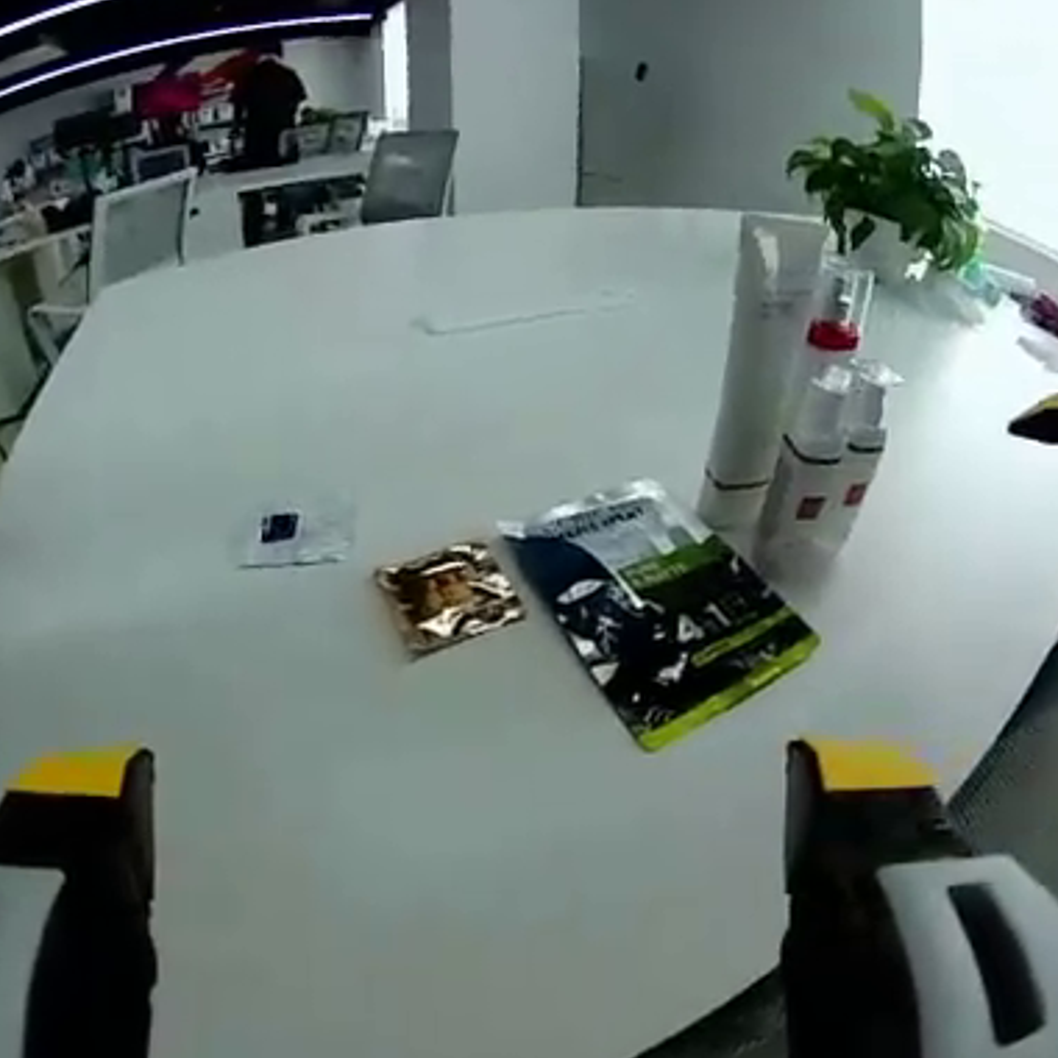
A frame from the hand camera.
If a cloth is pulled across the picture starting from the left edge, which gets covered first: the plant at x=895, y=179 or the gold foil packet at x=449, y=594?
The gold foil packet.
Suppose the frame gets spun around a half turn. Would the plant at x=895, y=179 then be to the left or right of the gold foil packet at x=449, y=594?
Left.
With only the camera's flash lighting them and equally reflective surfaces, which should I tell someone will look dimmer, the plant at x=895, y=179 or the gold foil packet at x=449, y=594?
The plant.
Scanning the photo from top to bottom, do you reach the plant at x=895, y=179 after the gold foil packet at x=449, y=594?
No.
